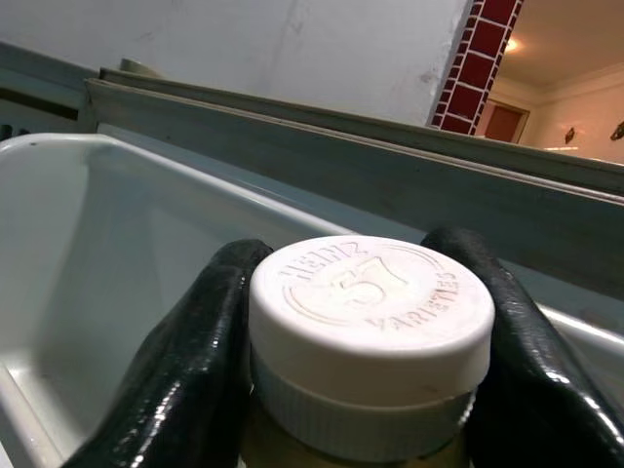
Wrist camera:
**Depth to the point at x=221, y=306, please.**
about 65 millimeters

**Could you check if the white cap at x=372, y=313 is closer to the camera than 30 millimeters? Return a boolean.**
false

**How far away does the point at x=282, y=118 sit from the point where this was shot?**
about 223 millimeters

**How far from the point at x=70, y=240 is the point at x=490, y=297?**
about 222 millimeters

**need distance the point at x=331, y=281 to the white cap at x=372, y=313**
about 10 millimeters

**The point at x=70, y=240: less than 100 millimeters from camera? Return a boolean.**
false

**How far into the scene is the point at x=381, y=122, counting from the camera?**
about 189 millimeters

